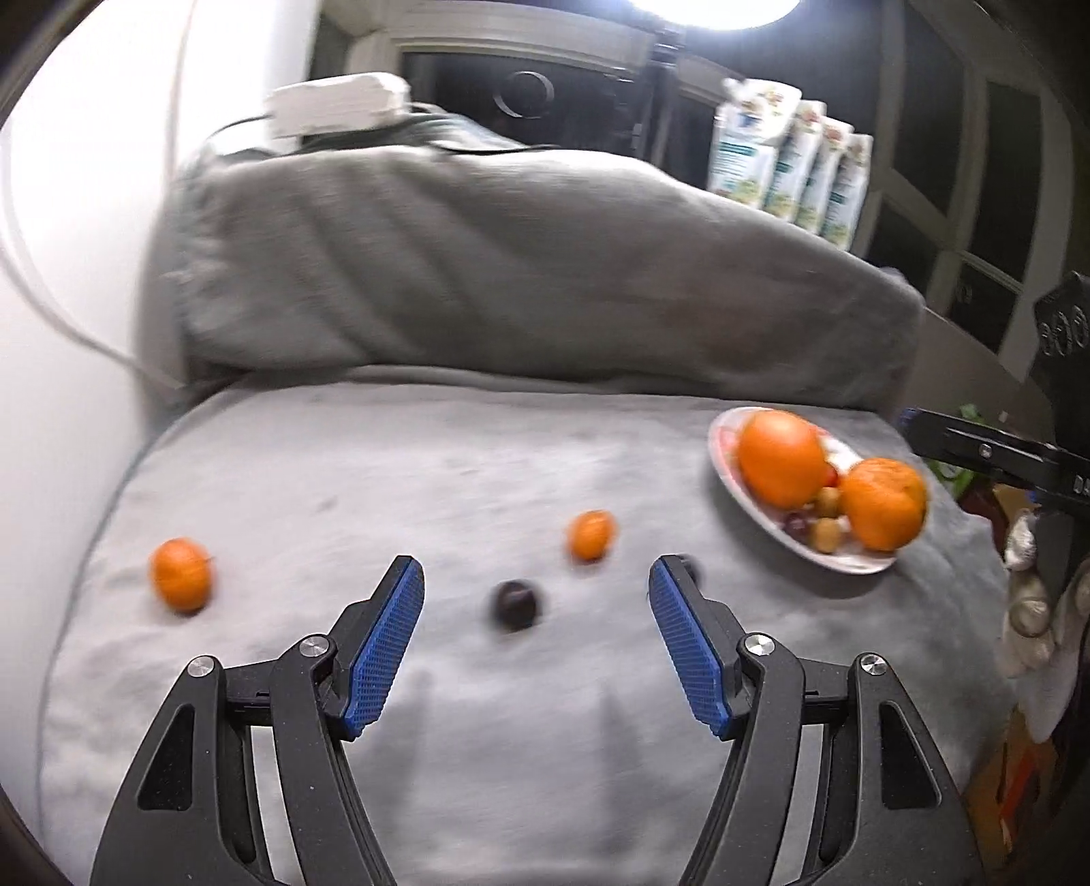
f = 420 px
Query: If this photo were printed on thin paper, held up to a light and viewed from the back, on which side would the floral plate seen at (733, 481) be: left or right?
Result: Left.
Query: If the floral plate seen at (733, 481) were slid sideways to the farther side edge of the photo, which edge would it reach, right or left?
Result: Left.
